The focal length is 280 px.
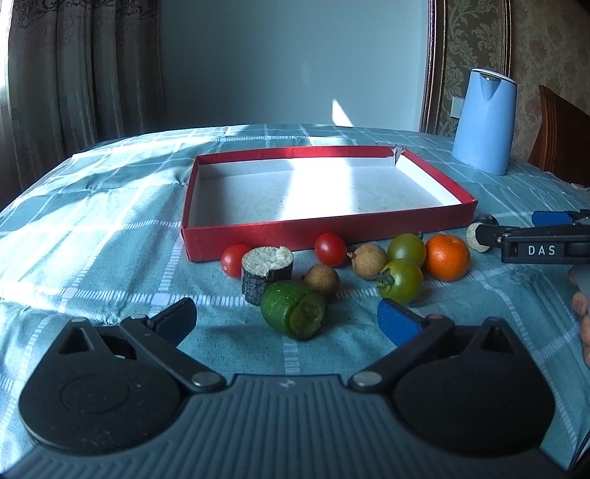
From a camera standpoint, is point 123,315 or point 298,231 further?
point 298,231

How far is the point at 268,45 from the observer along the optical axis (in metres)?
0.99

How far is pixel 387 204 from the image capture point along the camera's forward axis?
0.31m

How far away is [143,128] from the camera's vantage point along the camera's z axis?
43.09 inches

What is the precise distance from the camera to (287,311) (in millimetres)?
145

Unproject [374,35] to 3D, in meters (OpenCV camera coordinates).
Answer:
(0.363, -0.823, 0.882)

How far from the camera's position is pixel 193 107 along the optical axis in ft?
3.88

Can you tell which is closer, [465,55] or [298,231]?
[298,231]

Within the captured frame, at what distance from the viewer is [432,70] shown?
0.83m

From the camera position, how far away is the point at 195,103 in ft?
3.84

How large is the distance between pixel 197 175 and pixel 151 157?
0.18 m

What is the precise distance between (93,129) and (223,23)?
0.72 metres

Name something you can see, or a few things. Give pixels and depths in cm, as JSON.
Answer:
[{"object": "orange", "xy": [447, 256], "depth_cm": 19.5}, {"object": "red tray", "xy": [333, 227], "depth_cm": 22.6}, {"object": "green tomato", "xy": [400, 282], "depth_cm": 17.1}, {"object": "checked tablecloth", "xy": [111, 228], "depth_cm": 25.7}, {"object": "brown longan", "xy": [322, 278], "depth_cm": 18.2}, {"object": "green cut fruit", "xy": [293, 315], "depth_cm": 14.5}]

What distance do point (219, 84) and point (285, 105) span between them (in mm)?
329

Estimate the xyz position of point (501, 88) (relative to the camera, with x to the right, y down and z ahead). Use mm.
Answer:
(449, -304, 381)

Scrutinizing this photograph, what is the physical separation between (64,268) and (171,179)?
7.91 inches

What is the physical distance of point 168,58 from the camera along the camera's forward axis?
1050mm

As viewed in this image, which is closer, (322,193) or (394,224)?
(394,224)
